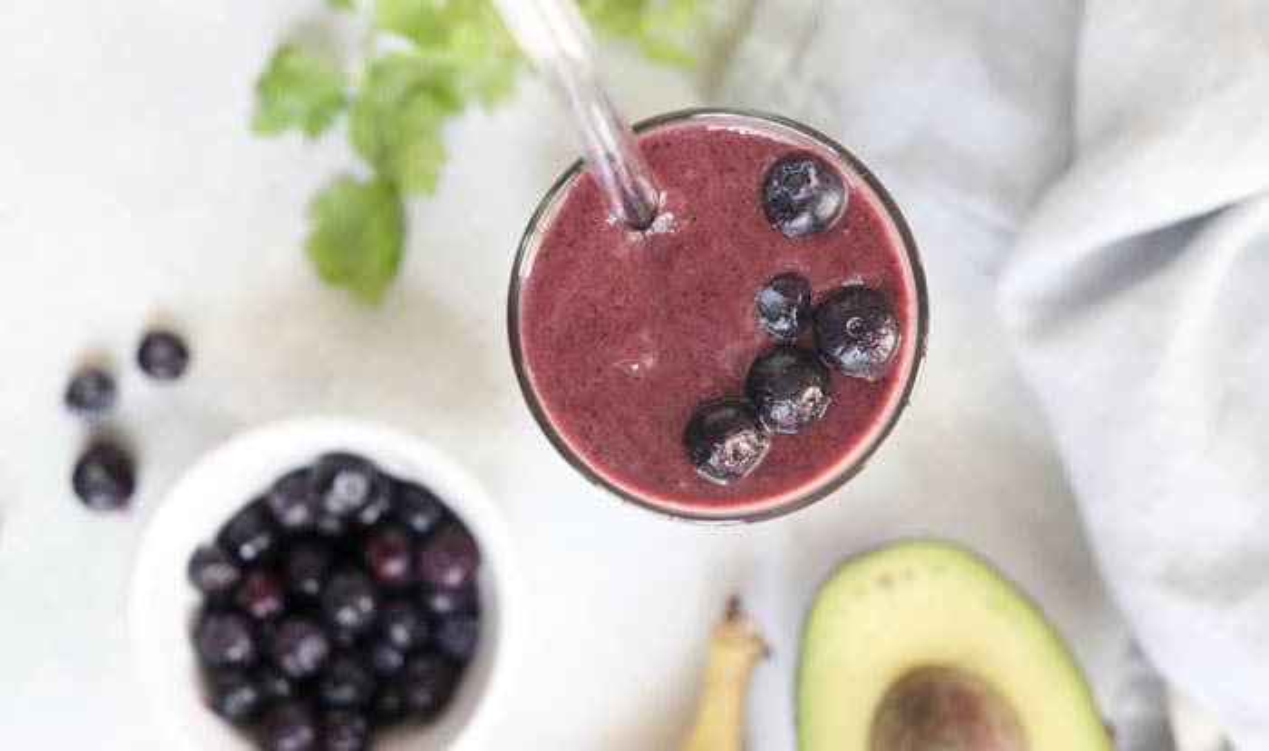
Could you tell me the width of the cilantro leaf at (405, 120)?
Answer: 1.1 in
From where this photo was taken, how far away is the cilantro leaf at (405, 120)?
Answer: 19.2 in
Judging by the image, how wide do you think the glass rim at (798, 496) is?
Answer: 3.0 in
